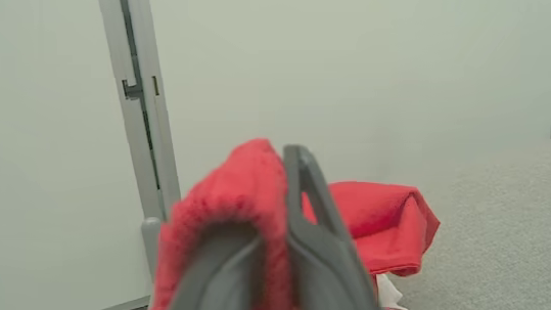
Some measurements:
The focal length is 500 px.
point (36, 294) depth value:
0.915 metres.
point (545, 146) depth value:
0.718 metres.
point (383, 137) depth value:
1.091 metres.
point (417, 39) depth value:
1.054 metres.
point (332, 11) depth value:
0.968 metres.
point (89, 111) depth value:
0.862 metres.
